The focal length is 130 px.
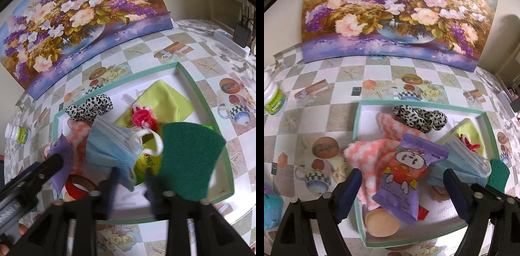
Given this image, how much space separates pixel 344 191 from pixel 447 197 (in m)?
0.152

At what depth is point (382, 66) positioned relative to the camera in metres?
0.295

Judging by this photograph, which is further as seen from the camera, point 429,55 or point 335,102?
point 429,55

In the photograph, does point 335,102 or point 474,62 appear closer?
point 335,102

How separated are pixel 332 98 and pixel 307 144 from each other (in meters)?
0.107

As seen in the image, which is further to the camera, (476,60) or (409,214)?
(476,60)

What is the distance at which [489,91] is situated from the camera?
0.339m

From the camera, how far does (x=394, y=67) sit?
0.980ft

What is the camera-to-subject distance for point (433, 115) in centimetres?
18.1

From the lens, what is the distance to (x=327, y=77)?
0.856ft

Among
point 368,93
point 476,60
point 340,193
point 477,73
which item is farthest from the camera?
point 477,73

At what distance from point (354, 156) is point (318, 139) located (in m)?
0.101

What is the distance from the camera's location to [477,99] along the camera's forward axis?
0.302 meters

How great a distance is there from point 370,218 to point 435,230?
11.4cm

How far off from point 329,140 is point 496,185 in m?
0.304

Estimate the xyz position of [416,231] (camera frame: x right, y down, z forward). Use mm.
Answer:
(37, 165, 146)

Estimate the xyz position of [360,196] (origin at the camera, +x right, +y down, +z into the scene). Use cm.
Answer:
(-4.4, 9.1, 14.7)

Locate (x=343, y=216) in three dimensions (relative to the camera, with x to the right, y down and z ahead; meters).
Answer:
(-0.033, 0.055, 0.060)

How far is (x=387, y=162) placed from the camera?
14.8cm

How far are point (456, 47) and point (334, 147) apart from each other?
43.5 cm

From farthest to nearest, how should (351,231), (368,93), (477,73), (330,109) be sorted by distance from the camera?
(477,73) > (368,93) > (330,109) > (351,231)

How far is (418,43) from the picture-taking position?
29.6 cm

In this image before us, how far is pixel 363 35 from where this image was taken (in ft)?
0.869
